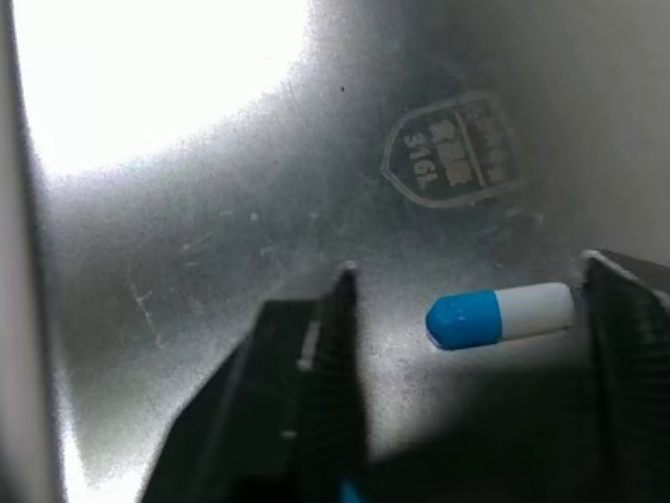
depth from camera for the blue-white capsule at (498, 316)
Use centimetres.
9.5
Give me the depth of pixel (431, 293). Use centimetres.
10.2
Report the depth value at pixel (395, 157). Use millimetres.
110
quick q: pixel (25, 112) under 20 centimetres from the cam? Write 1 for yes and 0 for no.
1
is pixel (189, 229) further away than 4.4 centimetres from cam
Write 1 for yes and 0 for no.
1
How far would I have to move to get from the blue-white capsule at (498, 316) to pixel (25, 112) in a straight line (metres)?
0.088
